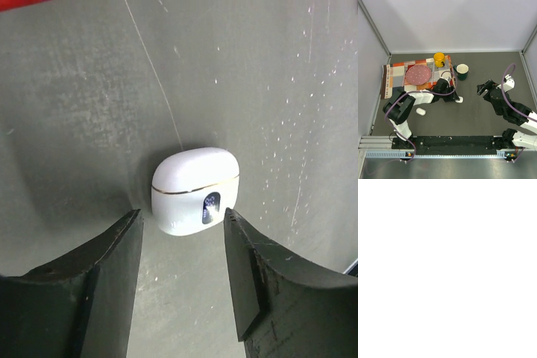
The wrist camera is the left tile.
- How far is it from the fingertips to the charging case near column 195, row 190?
- 0.7 inches
